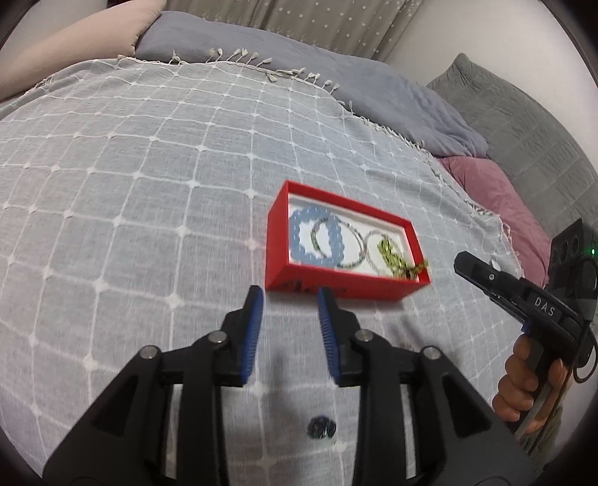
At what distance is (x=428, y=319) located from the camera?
26.7 cm

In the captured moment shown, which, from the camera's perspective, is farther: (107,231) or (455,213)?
(455,213)

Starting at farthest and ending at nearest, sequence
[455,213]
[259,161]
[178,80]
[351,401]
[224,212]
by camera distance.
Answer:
[455,213]
[178,80]
[259,161]
[224,212]
[351,401]

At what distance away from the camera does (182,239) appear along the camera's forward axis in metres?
0.206

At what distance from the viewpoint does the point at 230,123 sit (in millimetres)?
340

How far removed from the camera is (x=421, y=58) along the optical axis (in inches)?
52.00

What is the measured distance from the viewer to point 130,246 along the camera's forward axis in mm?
180

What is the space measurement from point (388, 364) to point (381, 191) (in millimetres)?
384

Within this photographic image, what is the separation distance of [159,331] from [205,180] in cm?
17.7

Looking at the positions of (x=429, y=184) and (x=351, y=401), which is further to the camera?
(x=429, y=184)

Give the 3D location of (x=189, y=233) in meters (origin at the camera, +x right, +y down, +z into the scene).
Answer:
(-0.098, -0.002, 0.212)

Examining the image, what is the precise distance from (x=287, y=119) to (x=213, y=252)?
33.4 centimetres

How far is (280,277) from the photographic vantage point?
19.0cm

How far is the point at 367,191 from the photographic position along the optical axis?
374 mm

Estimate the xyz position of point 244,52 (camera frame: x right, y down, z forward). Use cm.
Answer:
(-11.7, -48.4, 45.9)

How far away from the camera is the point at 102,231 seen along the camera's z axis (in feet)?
0.569

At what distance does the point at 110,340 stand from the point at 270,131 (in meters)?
0.375

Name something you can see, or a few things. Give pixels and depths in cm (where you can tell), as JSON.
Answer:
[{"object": "blue bead bracelet", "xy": [299, 239]}, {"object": "pink pillow", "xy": [497, 194]}, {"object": "red box", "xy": [328, 286]}, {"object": "silver chain", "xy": [369, 258]}, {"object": "grey checked bedspread", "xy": [130, 209], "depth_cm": 19.9}, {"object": "dark thin bracelet", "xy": [353, 239]}]
